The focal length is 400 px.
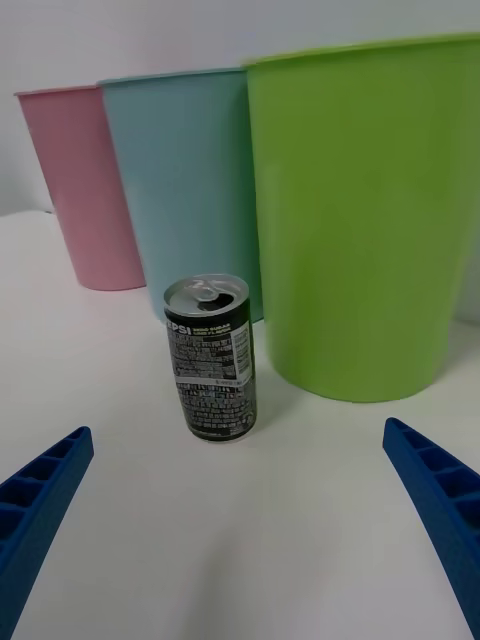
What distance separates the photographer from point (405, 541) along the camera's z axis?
0.661 ft

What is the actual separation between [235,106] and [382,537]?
29.9cm

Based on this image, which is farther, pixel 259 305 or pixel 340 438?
pixel 259 305

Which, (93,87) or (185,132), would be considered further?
(93,87)

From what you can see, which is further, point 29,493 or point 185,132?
point 185,132

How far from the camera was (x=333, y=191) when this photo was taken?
0.714 ft

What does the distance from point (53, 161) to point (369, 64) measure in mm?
356

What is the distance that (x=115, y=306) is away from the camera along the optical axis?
1.513ft

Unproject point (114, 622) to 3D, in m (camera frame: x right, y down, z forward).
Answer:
(-0.057, 0.140, 0.181)

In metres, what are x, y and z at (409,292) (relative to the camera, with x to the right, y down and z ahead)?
(0.107, -0.019, 0.241)

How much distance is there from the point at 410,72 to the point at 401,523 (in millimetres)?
225

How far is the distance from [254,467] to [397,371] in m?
0.12

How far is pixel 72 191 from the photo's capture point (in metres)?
0.43

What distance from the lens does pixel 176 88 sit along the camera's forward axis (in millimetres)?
278

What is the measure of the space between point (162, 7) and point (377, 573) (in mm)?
559

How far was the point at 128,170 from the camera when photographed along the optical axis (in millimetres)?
335

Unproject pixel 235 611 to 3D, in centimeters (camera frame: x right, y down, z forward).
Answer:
(0.0, 13.4, 18.1)

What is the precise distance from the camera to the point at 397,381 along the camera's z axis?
280 millimetres

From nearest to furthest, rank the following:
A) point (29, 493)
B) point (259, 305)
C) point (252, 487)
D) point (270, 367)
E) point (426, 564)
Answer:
point (29, 493)
point (426, 564)
point (252, 487)
point (270, 367)
point (259, 305)

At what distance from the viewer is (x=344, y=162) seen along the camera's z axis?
0.21 m

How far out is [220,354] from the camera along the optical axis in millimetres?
230

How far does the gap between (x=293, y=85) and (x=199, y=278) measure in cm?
12.1

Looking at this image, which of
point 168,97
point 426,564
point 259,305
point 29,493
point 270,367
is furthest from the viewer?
point 259,305
